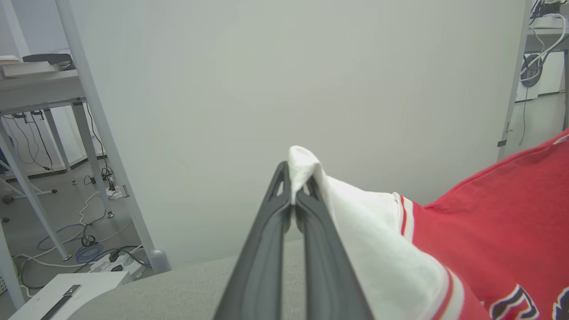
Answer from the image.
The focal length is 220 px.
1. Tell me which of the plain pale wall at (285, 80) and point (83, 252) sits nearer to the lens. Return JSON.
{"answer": "plain pale wall at (285, 80)"}
